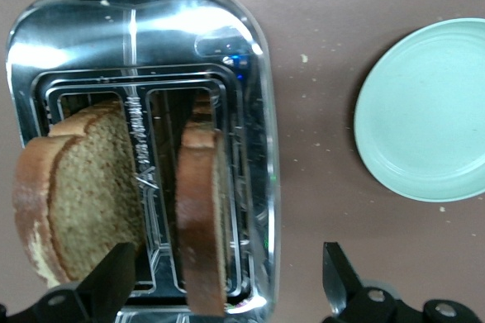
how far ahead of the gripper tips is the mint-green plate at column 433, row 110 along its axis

19.3 cm

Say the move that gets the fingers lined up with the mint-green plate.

Right 21.2 cm, then up 6.5 cm

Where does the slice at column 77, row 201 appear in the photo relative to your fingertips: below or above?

Above

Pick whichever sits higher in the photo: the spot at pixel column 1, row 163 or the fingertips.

The spot at pixel column 1, row 163

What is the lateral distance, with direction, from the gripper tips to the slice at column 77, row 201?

Left 8.1 cm

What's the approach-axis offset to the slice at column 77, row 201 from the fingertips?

0.6 cm

